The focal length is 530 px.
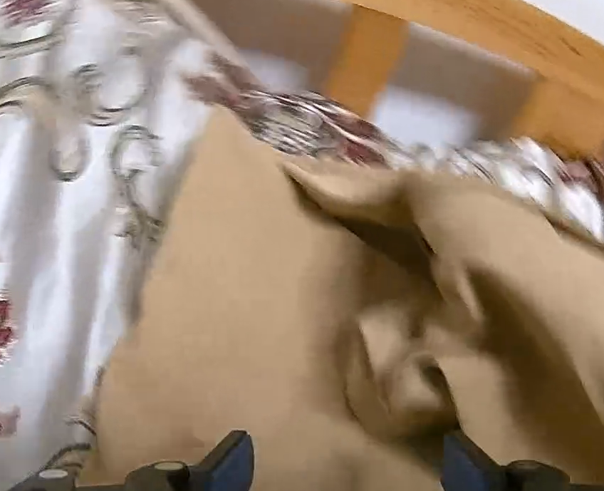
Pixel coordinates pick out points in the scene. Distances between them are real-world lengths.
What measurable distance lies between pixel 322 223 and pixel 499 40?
0.263m

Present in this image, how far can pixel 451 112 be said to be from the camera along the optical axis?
45.9 cm

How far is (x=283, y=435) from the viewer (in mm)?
179

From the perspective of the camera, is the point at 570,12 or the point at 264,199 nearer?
the point at 264,199

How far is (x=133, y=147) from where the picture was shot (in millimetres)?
268

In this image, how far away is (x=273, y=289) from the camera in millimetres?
230

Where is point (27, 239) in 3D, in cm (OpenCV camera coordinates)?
(-11.8, -0.6, 20.6)

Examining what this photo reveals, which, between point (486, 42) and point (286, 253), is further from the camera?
point (486, 42)

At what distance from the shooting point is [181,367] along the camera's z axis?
0.617ft

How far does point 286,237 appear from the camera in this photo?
0.254 meters

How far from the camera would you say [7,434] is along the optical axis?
0.160 meters

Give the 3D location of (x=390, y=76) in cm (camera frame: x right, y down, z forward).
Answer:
(7.3, -14.6, 43.5)

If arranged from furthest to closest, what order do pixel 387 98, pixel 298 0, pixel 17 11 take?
pixel 387 98 > pixel 298 0 > pixel 17 11

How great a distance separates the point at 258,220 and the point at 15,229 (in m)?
0.115

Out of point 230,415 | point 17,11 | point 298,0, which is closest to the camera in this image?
point 230,415

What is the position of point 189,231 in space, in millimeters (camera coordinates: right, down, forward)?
(-50, -7, 235)

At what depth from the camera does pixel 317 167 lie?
0.934 ft

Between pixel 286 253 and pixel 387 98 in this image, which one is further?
pixel 387 98

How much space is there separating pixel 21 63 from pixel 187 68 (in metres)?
0.112

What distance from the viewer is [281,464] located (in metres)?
0.171

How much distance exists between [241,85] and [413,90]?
0.174 m

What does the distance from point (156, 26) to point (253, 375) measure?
23.5 centimetres

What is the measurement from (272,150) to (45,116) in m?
0.126
